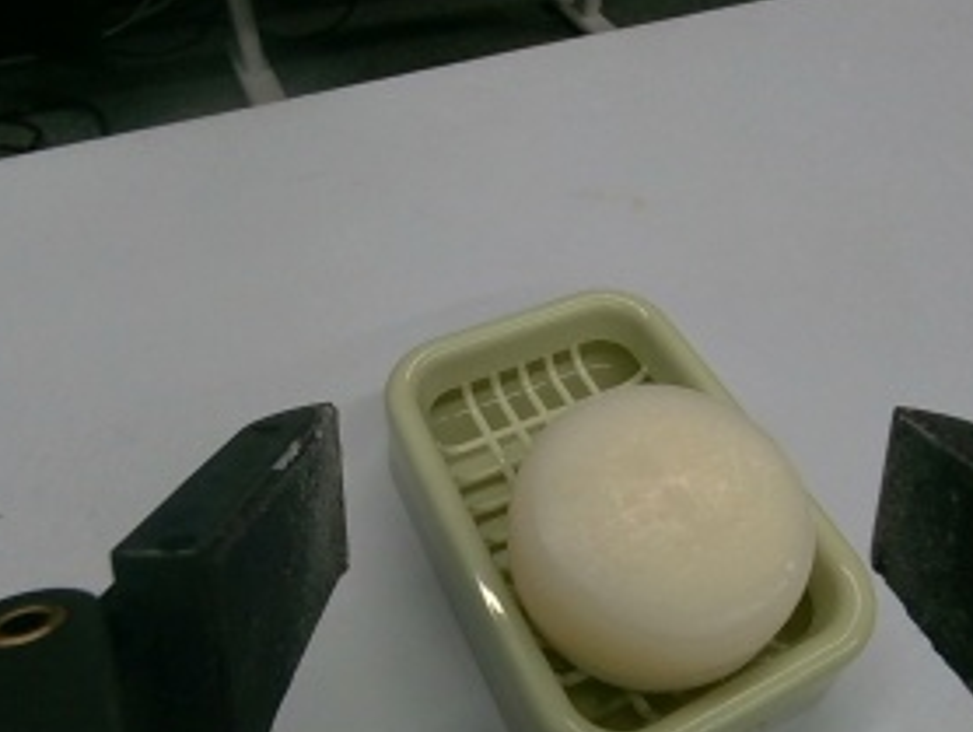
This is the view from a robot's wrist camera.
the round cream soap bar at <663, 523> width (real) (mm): 64
